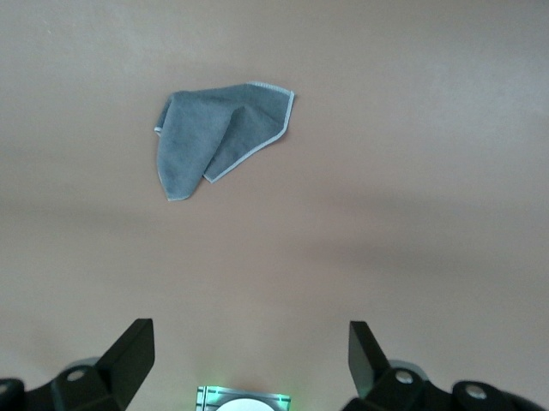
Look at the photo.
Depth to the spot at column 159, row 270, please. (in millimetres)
602 millimetres.

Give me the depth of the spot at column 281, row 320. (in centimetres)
63.3 centimetres.

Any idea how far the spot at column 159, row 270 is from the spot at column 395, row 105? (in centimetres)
49.1 centimetres.

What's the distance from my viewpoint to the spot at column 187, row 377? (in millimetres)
674 millimetres.

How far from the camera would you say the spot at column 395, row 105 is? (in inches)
20.5 inches.

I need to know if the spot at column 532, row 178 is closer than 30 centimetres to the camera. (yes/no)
No.

